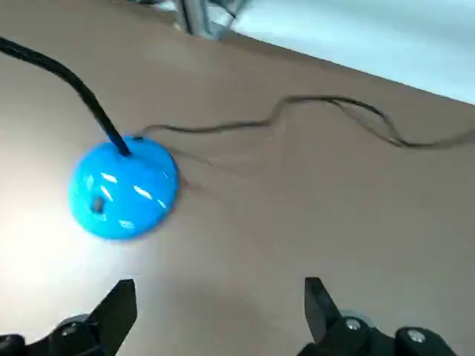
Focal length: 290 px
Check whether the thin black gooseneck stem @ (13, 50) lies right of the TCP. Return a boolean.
False
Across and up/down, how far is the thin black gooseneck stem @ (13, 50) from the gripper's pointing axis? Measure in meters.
0.168 meters to the left, then 0.147 meters up
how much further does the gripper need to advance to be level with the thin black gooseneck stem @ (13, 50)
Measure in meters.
Approximately 0.085 meters
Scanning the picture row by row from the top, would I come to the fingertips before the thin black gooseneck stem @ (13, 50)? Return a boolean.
False
